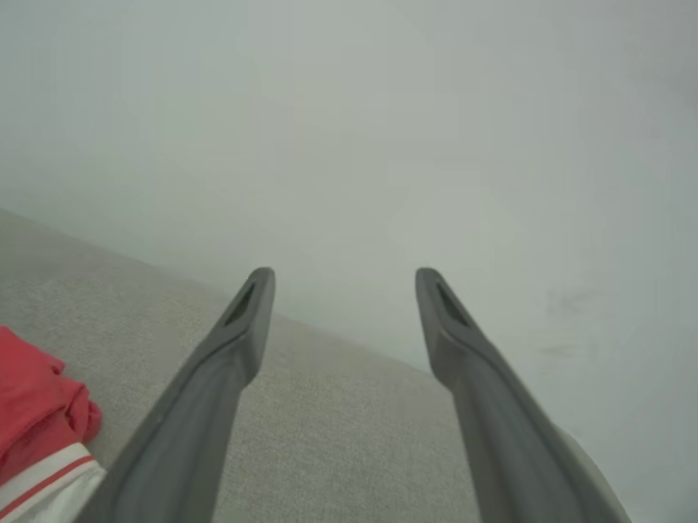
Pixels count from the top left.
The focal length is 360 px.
- Give me the depth of the surface at column 557, row 229. Give it in centimeters. Answer in JSON.
- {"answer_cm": 56.6}
- How far away from the viewer does the surface at column 449, row 151 sit? Give it in centimeters. Answer in JSON.
- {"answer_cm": 55.6}
- Does the camera see the surface at column 418, row 113 at a greater distance than the surface at column 137, row 188? Answer in JSON.
- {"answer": false}
- distance the surface at column 518, row 113 and the surface at column 137, row 188
Give it in centimeters. Answer in JSON.
- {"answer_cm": 67.5}
- Tell me the distance from the viewpoint to the surface at column 518, row 113. Give it in centimeters. Answer in JSON.
- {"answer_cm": 52.6}
- What's the camera's distance to the surface at column 329, row 179? Give it in centimeters. Answer in JSON.
- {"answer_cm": 59.6}
- How far away from the viewer does the surface at column 566, row 105 sit? Give it in centimeters. Answer in JSON.
- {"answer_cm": 51.4}
